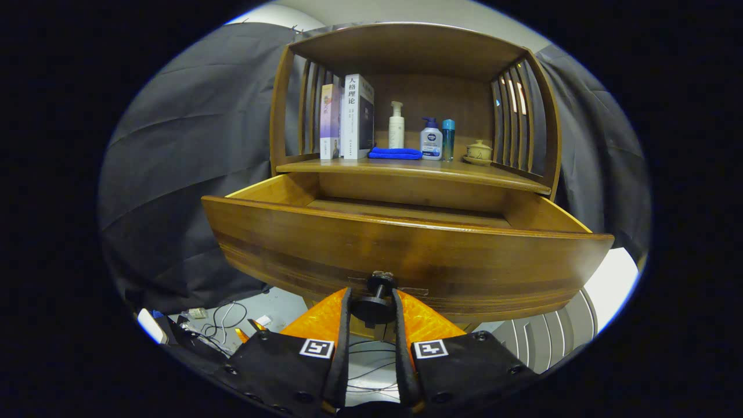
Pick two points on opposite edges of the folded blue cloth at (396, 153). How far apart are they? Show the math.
Real span ≈ 13.6 cm
Opposite edges: (368, 152), (422, 154)
Apparent span = √((422 - 368)² + (154 - 152)²) = 54 px
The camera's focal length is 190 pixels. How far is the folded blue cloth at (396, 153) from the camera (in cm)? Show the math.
Distance = focal length · real span / apparent span = 190 · 13.6 / 54 = 47.9 cm
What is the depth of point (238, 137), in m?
0.649
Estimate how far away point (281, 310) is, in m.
0.853
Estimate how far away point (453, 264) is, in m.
0.134
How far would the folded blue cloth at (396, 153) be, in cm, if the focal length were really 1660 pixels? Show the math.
Distance = focal length · real span / apparent span = 1660 · 13.6 / 54 = 418.1 cm
